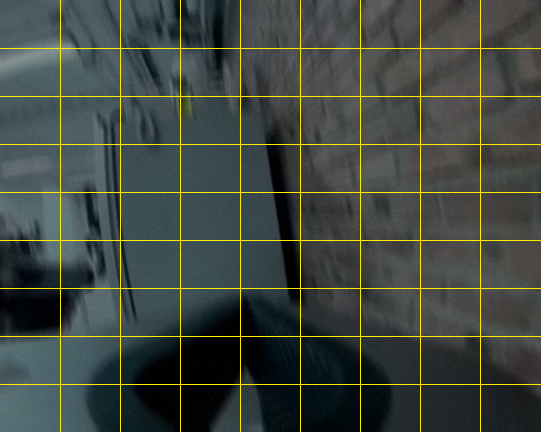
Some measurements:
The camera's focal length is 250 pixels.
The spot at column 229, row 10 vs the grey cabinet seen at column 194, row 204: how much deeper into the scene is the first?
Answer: 576 millimeters
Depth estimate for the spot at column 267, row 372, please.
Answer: 91 millimeters
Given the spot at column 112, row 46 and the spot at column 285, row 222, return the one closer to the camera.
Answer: the spot at column 285, row 222
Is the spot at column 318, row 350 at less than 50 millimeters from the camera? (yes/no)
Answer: no
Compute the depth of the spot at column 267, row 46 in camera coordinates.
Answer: 784 millimeters
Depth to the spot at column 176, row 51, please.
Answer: 1773 millimeters
